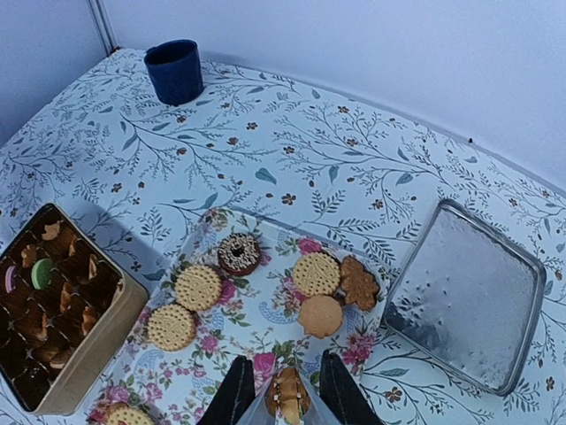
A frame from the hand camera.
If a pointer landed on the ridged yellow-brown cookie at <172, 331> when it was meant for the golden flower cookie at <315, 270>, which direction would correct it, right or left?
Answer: Right
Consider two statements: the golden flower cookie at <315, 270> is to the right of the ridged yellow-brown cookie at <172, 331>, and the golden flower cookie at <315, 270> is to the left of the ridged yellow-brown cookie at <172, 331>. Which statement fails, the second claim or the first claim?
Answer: The second claim
